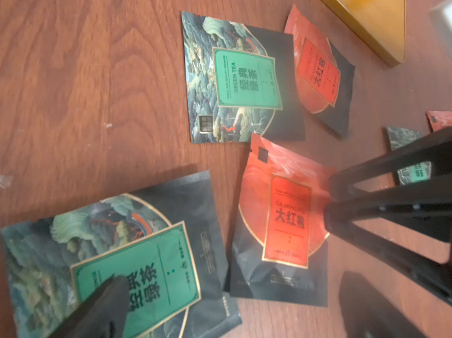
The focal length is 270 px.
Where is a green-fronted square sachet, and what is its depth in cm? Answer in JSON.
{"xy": [116, 258], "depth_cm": 12.0}
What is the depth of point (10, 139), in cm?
11.4
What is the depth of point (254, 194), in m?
0.170
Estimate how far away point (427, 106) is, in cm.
33.3
